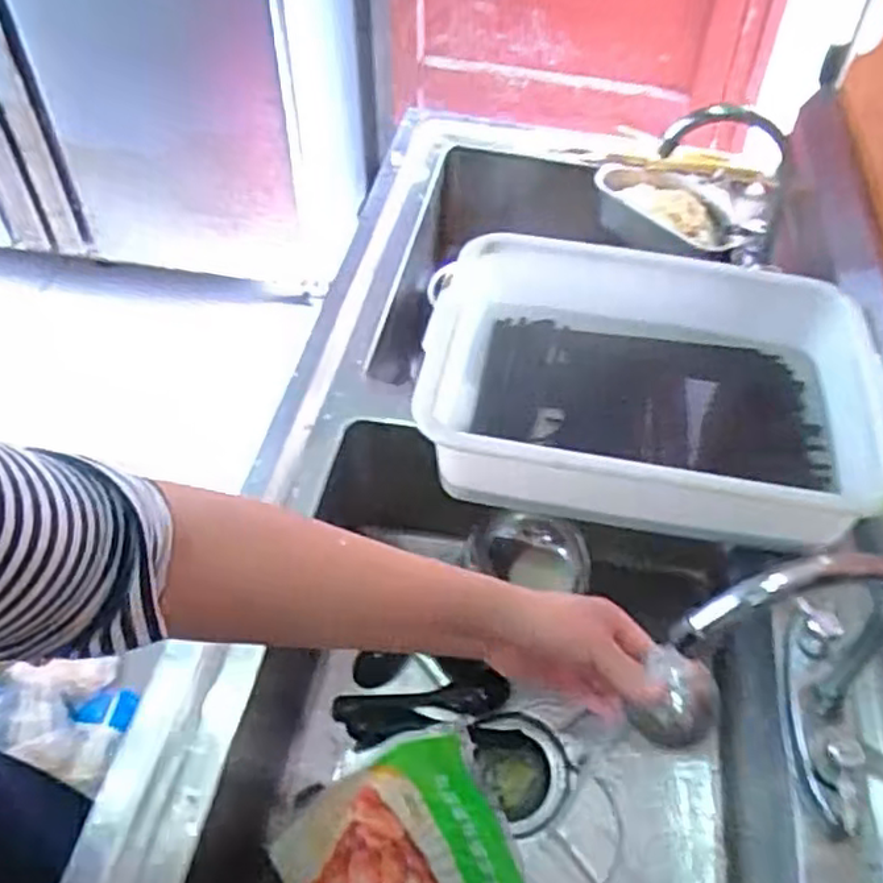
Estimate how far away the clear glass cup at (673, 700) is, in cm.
52.1
